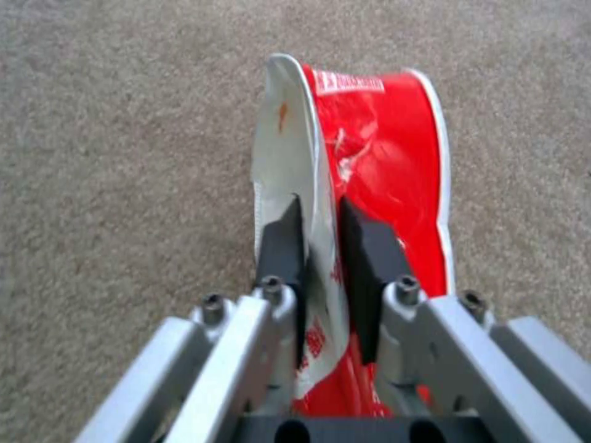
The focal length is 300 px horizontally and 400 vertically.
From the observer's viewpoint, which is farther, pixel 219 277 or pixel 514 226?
pixel 514 226

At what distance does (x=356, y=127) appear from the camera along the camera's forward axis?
0.146 metres

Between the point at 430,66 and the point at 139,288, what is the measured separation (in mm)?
256

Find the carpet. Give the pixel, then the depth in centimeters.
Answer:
[111, 154], 17.2 centimeters

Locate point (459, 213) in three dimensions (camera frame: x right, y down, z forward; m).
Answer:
(0.105, -0.005, 0.192)

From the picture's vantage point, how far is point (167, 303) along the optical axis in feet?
0.465

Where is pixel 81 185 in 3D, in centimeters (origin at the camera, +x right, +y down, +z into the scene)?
(-11.7, -1.6, 16.1)

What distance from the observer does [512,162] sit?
22.0 centimetres

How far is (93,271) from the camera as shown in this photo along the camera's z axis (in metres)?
0.143

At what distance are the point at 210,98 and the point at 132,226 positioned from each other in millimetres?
85

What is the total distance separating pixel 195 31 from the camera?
0.230 m

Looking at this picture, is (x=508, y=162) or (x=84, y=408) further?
(x=508, y=162)

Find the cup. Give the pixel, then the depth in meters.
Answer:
(375, 167), 0.143 meters

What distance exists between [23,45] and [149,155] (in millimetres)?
112

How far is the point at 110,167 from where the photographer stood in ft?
0.553

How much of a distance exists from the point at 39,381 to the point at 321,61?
22.4 cm

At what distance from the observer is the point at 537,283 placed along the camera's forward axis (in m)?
0.178

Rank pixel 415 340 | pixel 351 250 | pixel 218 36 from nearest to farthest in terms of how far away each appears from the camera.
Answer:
pixel 415 340 < pixel 351 250 < pixel 218 36

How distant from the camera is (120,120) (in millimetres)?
183
